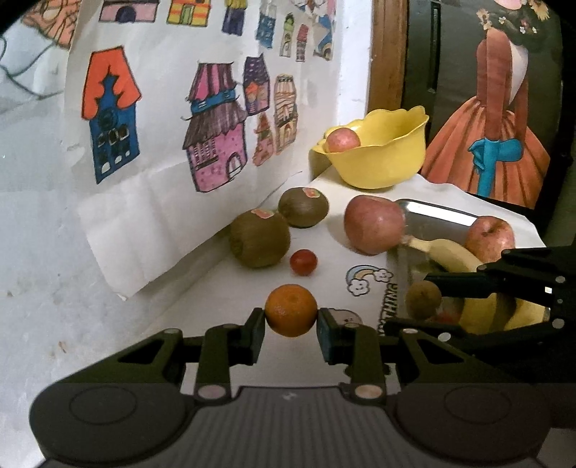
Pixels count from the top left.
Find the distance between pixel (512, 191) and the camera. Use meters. About 0.734 m.
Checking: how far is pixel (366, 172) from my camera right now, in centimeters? About 40.2 cm.
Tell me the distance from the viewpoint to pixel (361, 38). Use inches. About 17.7 in.
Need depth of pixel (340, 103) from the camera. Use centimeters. About 54.9 cm.
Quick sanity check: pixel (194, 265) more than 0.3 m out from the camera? No.
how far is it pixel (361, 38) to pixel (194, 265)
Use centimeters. About 59.5 cm.
